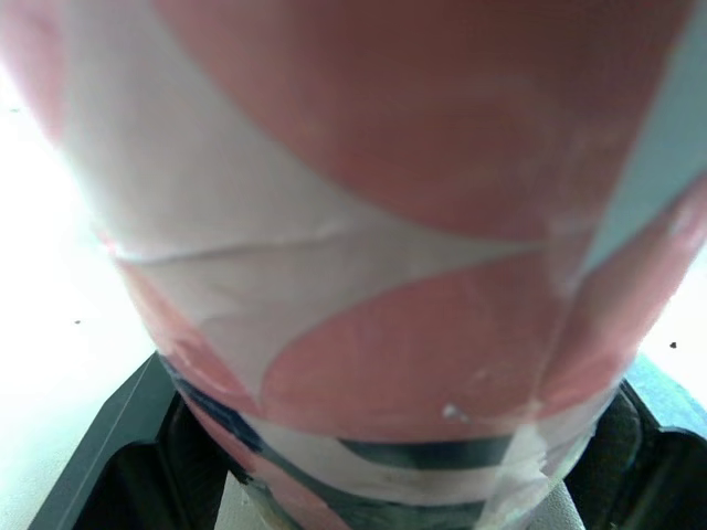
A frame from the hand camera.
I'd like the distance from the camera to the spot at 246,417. 0.056 metres.
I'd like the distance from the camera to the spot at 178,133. 0.043 metres.
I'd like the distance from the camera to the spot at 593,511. 0.069 metres.
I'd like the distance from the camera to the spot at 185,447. 0.065 metres.
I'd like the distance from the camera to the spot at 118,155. 0.047 metres.
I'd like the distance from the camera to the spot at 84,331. 0.116 metres.
